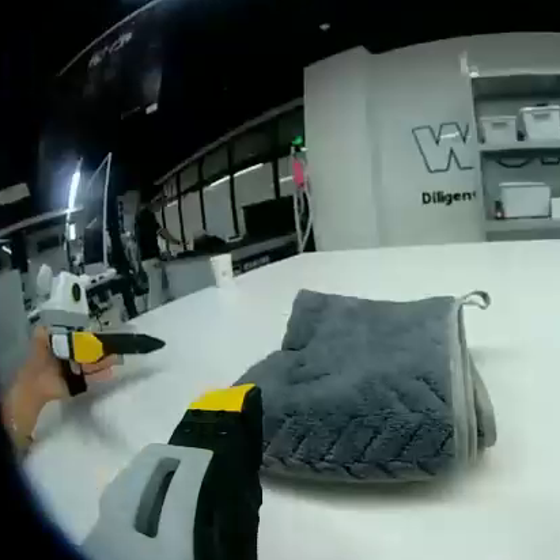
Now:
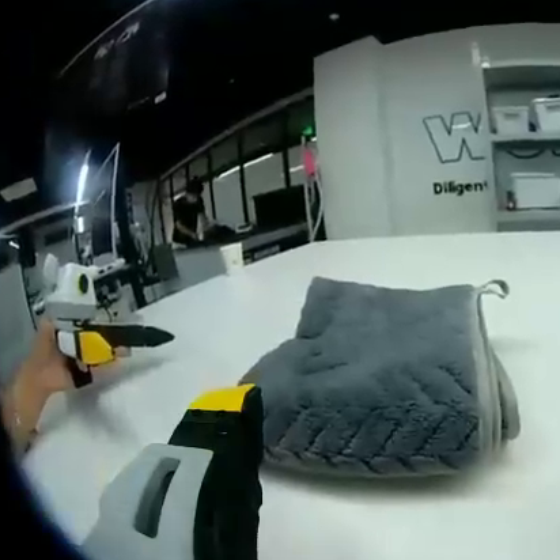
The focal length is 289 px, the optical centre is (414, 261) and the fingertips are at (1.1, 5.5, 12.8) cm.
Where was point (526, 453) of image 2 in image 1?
[507, 459]
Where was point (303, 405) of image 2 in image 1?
[288, 414]
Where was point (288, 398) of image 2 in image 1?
[273, 407]
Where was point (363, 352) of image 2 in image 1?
[345, 363]
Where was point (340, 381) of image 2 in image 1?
[324, 390]
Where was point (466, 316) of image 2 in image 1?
[446, 327]
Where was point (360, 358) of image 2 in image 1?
[343, 368]
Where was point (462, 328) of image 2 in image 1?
[441, 339]
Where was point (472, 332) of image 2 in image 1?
[450, 343]
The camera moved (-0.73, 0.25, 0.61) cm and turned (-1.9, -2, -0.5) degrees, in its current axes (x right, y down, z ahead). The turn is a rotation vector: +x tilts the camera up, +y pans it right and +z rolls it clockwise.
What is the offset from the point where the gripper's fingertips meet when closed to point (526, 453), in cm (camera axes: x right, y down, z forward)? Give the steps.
Same point in image 1: (507, 459)
Lens distortion: too large to triangulate
Depth by eye ≈ 13.9 cm
Right of the camera ≈ 6.9 cm
Down from the camera ≈ 11.8 cm
From the fingertips = (right, down, depth) - fingertips = (6.9, 11.8, 13.9) - (1.1, 5.5, 12.8) = (5.8, 6.3, 1.1) cm
Between the fingers? no
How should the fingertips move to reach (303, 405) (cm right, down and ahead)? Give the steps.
Same point in image 1: (288, 414)
Lens distortion: too large to triangulate
Depth by eye ≈ 13.3 cm
Right of the camera ≈ -5.9 cm
Down from the camera ≈ 7.8 cm
From the fingertips = (right, down, depth) - fingertips = (-5.9, 7.8, 13.3) - (1.1, 5.5, 12.8) = (-7.0, 2.3, 0.5) cm
Between the fingers? no
